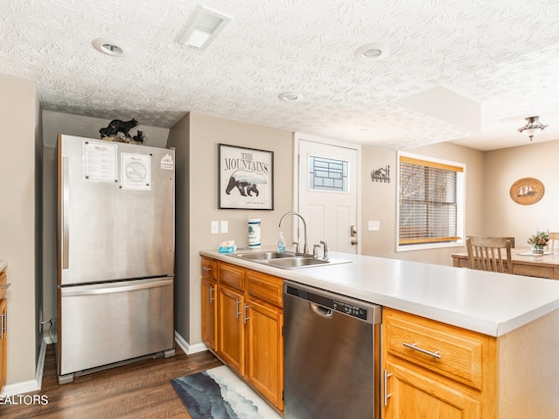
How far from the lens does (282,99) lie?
261cm

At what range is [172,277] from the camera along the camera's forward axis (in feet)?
9.00

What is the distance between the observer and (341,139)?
12.8ft

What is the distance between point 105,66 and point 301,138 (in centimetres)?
205

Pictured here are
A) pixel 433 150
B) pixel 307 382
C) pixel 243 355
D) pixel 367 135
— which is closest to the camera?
pixel 307 382

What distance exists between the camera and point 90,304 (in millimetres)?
2378

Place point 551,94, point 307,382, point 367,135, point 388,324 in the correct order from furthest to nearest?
point 367,135 > point 551,94 > point 307,382 > point 388,324

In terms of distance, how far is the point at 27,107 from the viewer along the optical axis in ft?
7.23

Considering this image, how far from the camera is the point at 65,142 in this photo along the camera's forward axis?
7.59ft

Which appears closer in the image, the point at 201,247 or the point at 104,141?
the point at 104,141

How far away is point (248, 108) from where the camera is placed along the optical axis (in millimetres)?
2818

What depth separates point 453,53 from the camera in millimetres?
1878

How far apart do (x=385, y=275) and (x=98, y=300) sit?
2041 mm

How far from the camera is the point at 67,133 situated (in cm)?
306

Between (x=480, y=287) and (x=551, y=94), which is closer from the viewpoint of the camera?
(x=480, y=287)

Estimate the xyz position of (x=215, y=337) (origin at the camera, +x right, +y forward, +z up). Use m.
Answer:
(-0.51, 2.61, -1.02)

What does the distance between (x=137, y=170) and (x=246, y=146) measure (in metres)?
1.06

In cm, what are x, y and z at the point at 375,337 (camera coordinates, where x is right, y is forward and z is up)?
(39, 132, -51)

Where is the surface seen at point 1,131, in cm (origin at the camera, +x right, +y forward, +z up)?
(-184, 214, 51)

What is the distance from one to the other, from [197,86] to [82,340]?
2021 mm

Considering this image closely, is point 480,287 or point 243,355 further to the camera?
point 243,355

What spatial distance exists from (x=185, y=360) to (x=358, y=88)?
254cm

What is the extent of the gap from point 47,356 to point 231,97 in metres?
2.65
